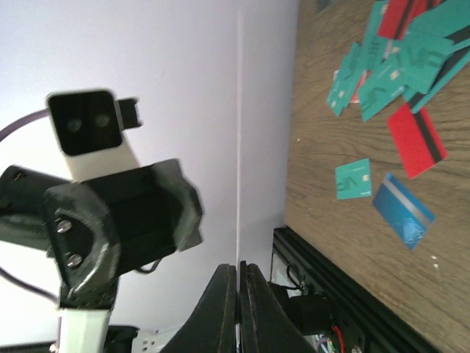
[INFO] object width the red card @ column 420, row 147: 0.049 m.
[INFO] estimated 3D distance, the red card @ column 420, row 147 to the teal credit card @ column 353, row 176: 0.126 m.
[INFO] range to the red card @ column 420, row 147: 0.318 m.
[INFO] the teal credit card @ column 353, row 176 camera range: 0.437 m.
